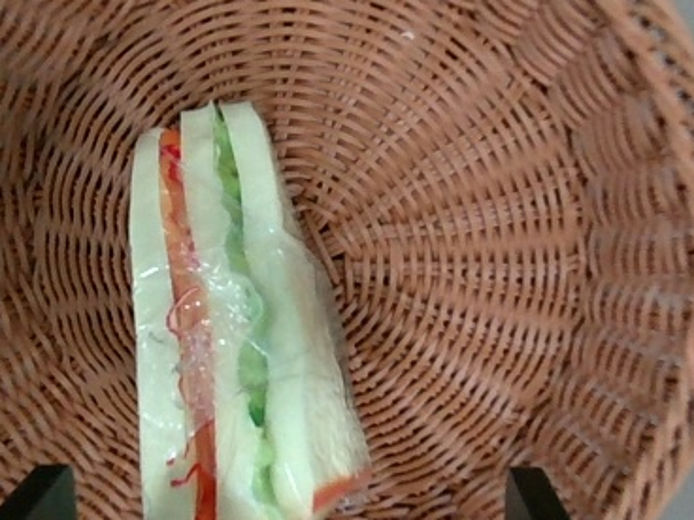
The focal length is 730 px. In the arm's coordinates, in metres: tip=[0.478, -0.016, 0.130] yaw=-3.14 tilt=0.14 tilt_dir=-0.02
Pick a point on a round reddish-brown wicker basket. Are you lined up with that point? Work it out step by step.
Round reddish-brown wicker basket: at (496, 102)
Spot straight below the gripper: (320, 419)
Gap right in the image ≈ 0.050 m
Gap up in the image ≈ 0.085 m
Image right, in the arm's axes = (cos(yaw), sin(yaw)) = (cos(-3.14), sin(-3.14)) = (-1.000, -0.002)
Image up, in the arm's axes = (-sin(yaw), cos(yaw)) = (0.002, -1.000)
Move = gap right × image right + gap up × image up = 0.050 × (-1.000, -0.002) + 0.085 × (0.002, -1.000) = (-0.050, -0.085) m
New position = tip + move = (0.478, -0.016) + (-0.050, -0.085) = (0.428, -0.101) m
Distance to move = √((-0.050)² + (-0.085)²) = 0.099 m
Lined up (within 0.02 m)? 0.099 ≥ 0.02, so no
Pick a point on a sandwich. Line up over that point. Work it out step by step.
Sandwich: at (236, 349)
Spot straight below the gripper: (320, 419)
Gap right in the image ≈ -0.024 m
Gap up in the image ≈ 0.018 m
Image right, in the arm's axes = (cos(yaw), sin(yaw)) = (cos(-3.14), sin(-3.14)) = (-1.000, -0.002)
Image up, in the arm's axes = (-sin(yaw), cos(yaw)) = (0.002, -1.000)
Move = gap right × image right + gap up × image up = -0.024 × (-1.000, -0.002) + 0.018 × (0.002, -1.000) = (0.024, -0.018) m
New position = tip + move = (0.478, -0.016) + (0.024, -0.018) = (0.502, -0.034) m
Distance to move = √(0.024² + (-0.018)²) = 0.030 m
Lined up before moving (within 0.02 m)? 0.030 ≥ 0.02, so no
